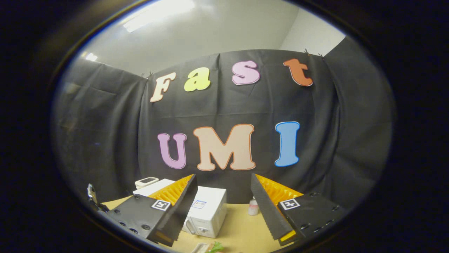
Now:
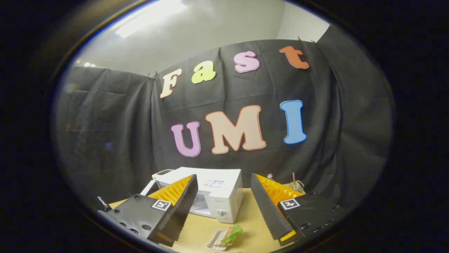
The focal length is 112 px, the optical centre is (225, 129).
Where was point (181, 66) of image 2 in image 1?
[176, 70]
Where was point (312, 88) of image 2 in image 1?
[312, 108]
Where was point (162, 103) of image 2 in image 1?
[151, 108]
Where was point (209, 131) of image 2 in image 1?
[196, 146]
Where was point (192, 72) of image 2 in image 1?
[186, 78]
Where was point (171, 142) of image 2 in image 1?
[156, 151]
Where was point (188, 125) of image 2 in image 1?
[174, 136]
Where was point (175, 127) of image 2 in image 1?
[162, 136]
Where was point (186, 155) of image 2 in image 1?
[171, 166]
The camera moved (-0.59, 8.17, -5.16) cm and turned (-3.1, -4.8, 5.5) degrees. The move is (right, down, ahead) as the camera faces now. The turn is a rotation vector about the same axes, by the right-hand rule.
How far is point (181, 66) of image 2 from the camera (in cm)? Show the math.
Same point in image 1: (176, 70)
Lens distortion: too large to triangulate
Estimated depth ≈ 86.7 cm
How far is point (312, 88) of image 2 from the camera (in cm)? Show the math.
Same point in image 1: (312, 108)
Lens distortion: too large to triangulate
Estimated depth ≈ 54.9 cm
